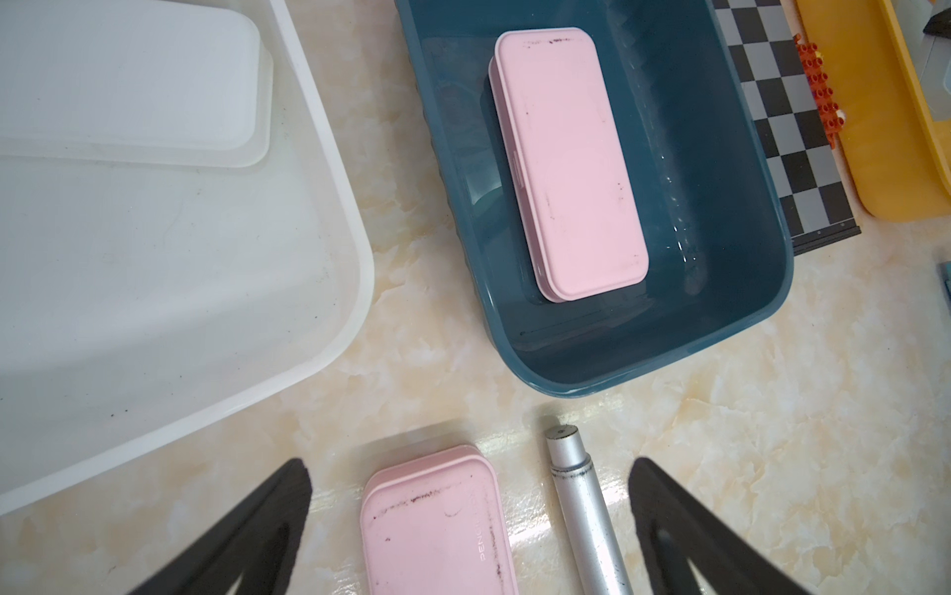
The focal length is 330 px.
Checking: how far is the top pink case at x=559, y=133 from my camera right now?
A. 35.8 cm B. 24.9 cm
B.
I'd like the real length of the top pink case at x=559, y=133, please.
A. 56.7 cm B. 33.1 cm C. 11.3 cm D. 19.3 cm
D.
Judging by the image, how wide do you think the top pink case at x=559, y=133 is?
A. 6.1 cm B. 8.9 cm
B.
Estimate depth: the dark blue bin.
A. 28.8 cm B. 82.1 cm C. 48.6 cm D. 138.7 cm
A.
